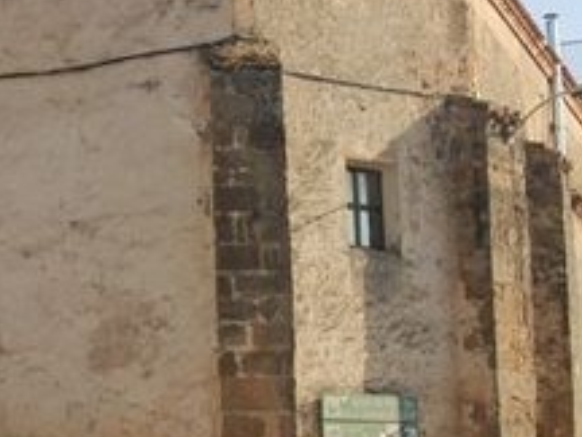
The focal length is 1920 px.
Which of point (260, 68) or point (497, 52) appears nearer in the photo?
point (260, 68)

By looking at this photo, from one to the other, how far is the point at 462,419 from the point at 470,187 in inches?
106

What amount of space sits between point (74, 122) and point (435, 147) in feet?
14.2

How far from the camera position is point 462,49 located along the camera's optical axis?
23299 mm

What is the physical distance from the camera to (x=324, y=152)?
2145 centimetres

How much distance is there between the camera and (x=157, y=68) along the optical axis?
68.9ft

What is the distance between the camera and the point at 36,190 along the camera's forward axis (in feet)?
69.5

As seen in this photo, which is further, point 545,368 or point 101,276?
point 545,368

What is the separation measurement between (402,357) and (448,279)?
1.19 m

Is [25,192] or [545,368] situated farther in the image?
[545,368]

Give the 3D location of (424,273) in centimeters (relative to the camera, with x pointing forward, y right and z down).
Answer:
(2227, 153, 63)

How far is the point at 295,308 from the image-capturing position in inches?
813

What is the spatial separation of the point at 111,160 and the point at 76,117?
0.66 meters

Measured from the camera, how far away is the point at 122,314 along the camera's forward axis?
20.7 metres

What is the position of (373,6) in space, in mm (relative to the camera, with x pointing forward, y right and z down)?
(22384, 957, -2467)

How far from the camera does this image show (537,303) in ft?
86.0

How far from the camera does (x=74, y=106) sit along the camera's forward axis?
2123cm

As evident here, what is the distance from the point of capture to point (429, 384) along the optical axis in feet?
72.3

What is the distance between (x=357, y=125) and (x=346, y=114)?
0.19 metres

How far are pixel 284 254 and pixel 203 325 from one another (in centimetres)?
114

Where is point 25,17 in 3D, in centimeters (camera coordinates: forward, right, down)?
(2145, -299, -226)
